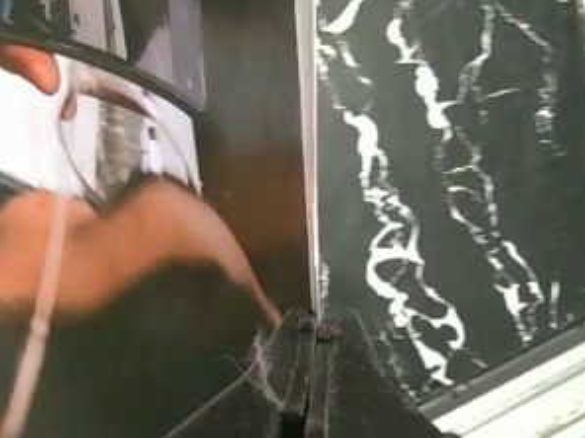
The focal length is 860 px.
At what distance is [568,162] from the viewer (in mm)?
398

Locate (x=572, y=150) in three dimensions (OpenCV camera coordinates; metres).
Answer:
(0.133, -0.032, 0.396)

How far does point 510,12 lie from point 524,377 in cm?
18.7

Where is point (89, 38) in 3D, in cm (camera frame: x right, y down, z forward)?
(-6.0, -5.5, 26.5)

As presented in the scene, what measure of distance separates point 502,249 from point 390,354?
7.3 centimetres

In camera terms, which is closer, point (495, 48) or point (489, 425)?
point (495, 48)

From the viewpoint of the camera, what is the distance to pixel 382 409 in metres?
0.10

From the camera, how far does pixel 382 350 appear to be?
1.300 feet

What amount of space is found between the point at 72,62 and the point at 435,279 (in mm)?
198

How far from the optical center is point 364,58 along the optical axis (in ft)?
1.13

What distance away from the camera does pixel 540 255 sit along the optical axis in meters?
0.41

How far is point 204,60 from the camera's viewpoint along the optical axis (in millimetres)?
267

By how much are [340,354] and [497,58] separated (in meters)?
0.28

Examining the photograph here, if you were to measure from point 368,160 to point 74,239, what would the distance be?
0.13 meters

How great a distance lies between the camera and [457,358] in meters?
0.41

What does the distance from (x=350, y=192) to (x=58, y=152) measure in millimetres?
130

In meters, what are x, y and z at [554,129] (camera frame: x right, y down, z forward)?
(0.122, -0.042, 0.389)

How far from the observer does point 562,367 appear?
43.9cm

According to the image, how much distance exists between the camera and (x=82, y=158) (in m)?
0.28
